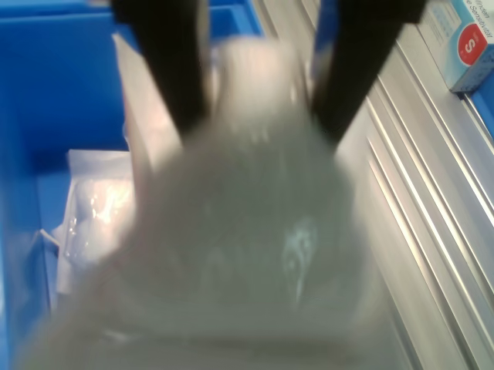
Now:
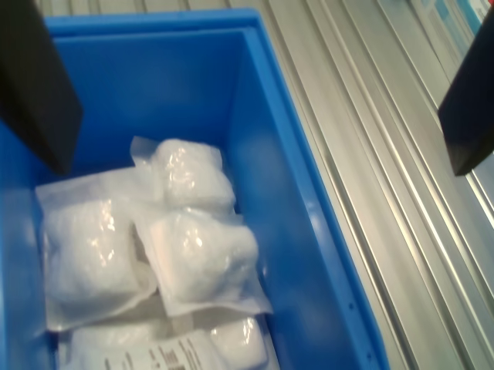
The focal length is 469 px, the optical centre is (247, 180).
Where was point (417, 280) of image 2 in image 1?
[415, 275]
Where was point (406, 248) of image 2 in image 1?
[404, 243]
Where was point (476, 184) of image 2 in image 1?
[474, 179]
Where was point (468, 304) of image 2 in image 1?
[469, 300]
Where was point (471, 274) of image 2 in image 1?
[471, 268]
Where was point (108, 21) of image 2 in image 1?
out of view
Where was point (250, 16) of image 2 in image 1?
out of view
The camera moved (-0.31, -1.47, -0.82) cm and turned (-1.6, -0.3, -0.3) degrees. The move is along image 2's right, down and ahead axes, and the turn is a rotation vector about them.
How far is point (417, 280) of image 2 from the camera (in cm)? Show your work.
Same point in image 1: (415, 275)
Lens distortion: small
With the camera's turn undone = (415, 275) rotated by (1.6, 0.3, 0.3) degrees = (416, 262)
Disparity in y = 262 - 280 = -18 px
Pixels from centre = 262 - 180 = 82 px
Depth = (focal length * move down - pixels from centre * move ahead) / disparity = (469 * (-1.47) - 82 * (-0.82)) / (-18) = (-689.43 - (-67.24)) / (-18) = -622.19 / (-18) = 34.6 cm
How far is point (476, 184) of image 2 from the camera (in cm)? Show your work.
Same point in image 1: (474, 179)
Lens distortion: small
With the camera's turn undone = (474, 179) rotated by (1.6, 0.3, 0.3) degrees = (477, 167)
Disparity in y = 167 - 184 = -17 px
Pixels from centre = 167 - 180 = -13 px
Depth = (focal length * move down - pixels from centre * move ahead) / disparity = (469 * (-1.47) - (-13) * (-0.82)) / (-17) = (-689.43 - 10.66) / (-17) = -700.09 / (-17) = 41.2 cm
